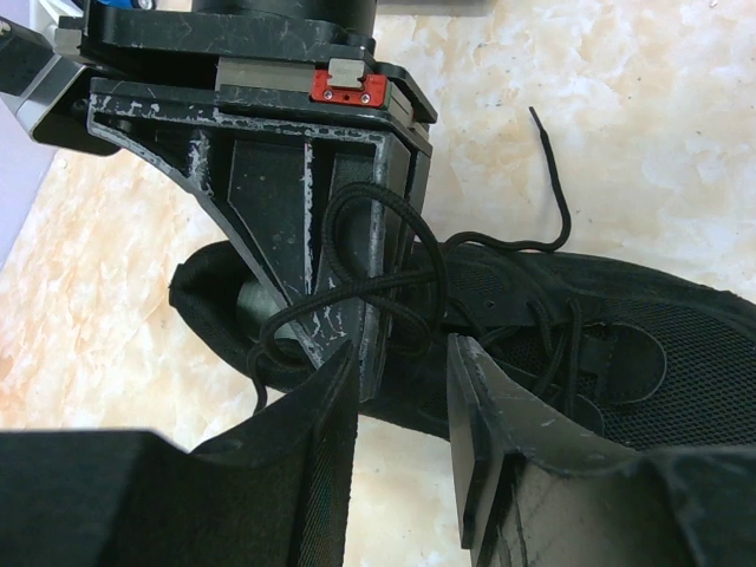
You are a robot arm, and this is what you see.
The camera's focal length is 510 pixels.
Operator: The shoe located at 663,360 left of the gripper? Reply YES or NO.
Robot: NO.
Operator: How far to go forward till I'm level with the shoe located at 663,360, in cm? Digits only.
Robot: 1.1
